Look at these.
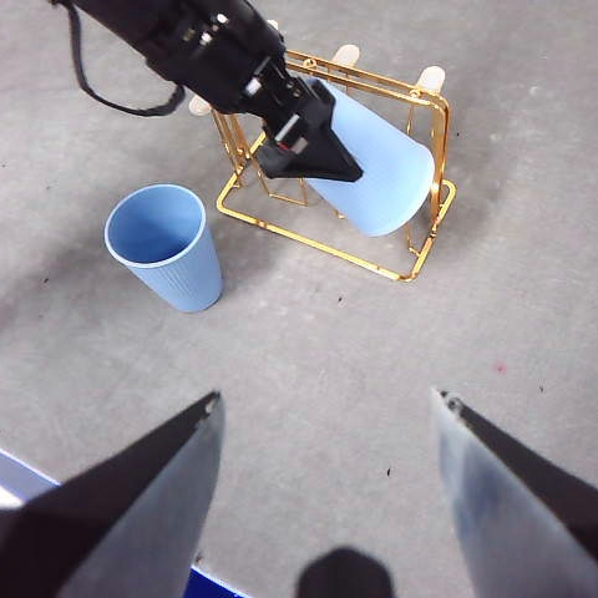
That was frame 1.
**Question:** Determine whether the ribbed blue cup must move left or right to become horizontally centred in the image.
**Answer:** right

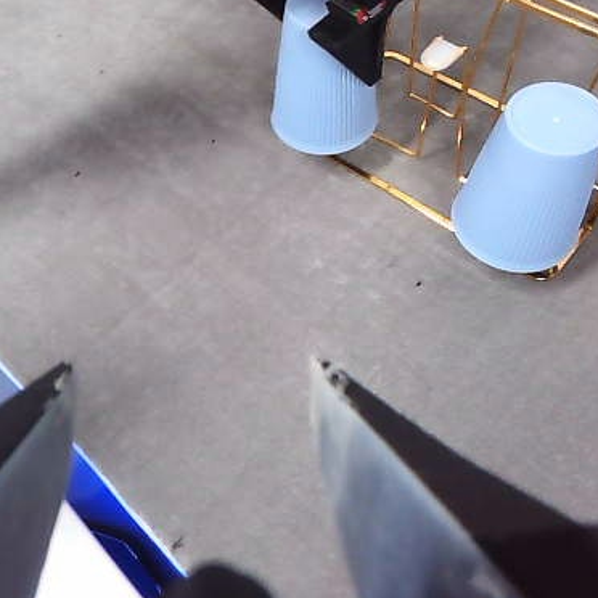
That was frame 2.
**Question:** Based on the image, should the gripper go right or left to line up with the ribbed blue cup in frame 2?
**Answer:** right

